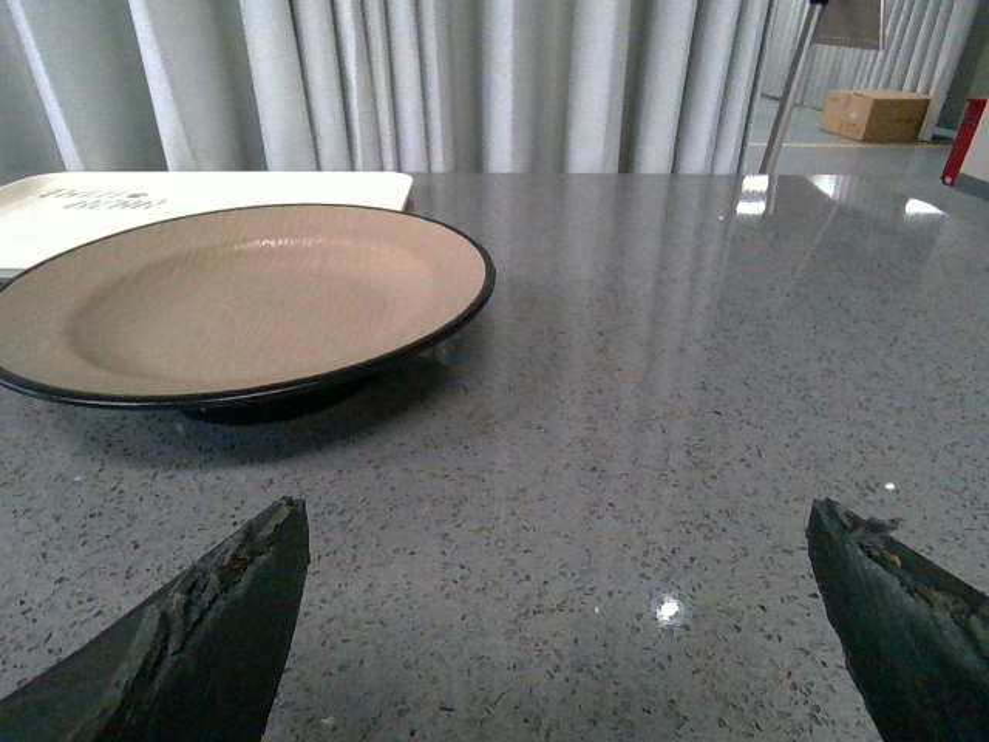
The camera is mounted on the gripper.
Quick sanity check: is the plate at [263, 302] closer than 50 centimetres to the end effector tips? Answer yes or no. Yes.
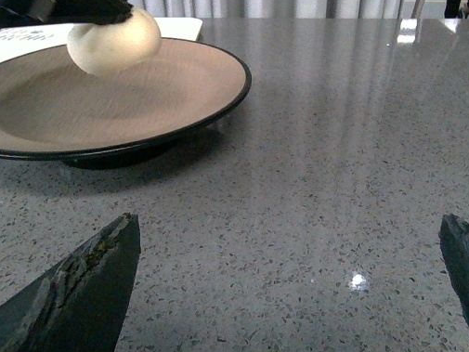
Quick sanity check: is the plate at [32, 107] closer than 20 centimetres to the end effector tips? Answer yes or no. No.
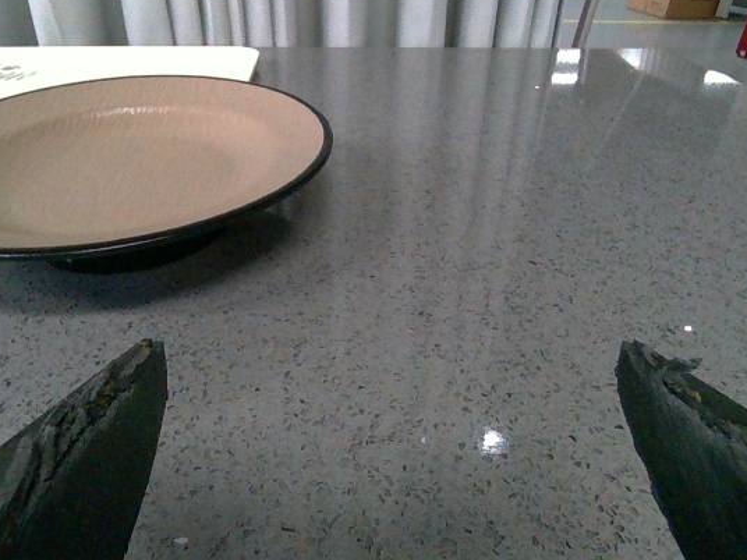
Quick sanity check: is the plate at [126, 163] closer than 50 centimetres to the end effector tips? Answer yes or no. Yes.
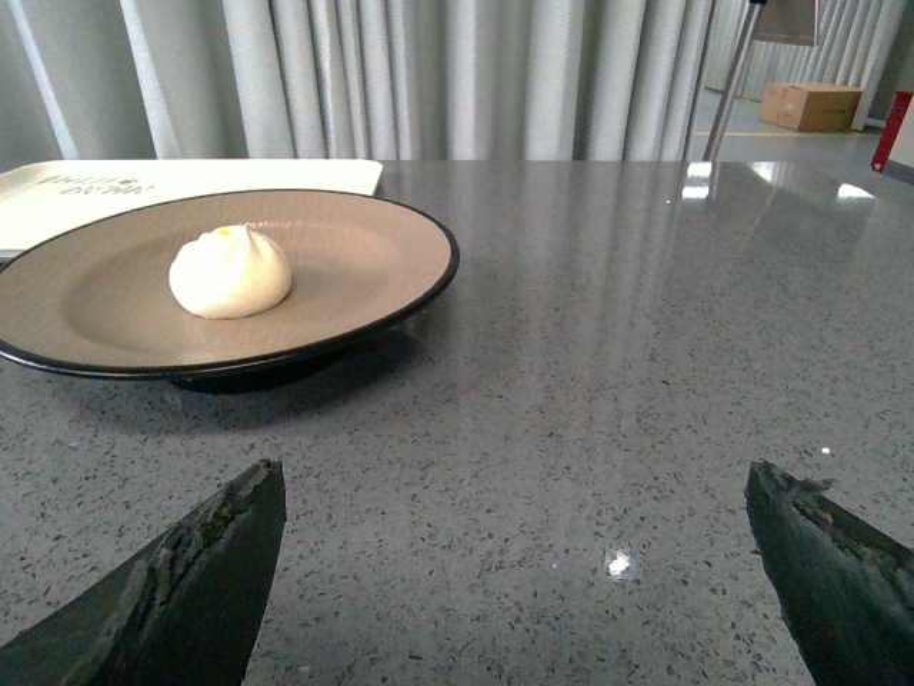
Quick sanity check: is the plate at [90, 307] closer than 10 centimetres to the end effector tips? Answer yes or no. No.
